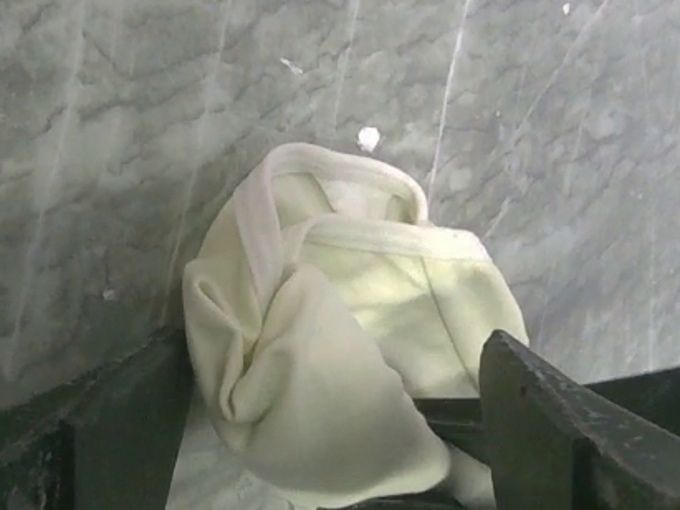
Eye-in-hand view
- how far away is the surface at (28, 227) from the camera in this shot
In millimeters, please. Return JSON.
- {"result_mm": 128}
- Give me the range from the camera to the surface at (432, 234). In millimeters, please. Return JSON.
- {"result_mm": 177}
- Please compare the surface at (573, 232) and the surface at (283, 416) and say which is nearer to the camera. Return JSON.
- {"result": "surface at (283, 416)"}
